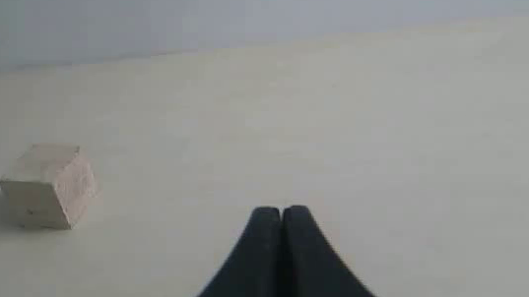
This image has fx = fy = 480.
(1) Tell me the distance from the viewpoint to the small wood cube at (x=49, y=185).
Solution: Looks like 38.5 cm.
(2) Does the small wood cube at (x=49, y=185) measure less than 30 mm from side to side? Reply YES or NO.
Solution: NO
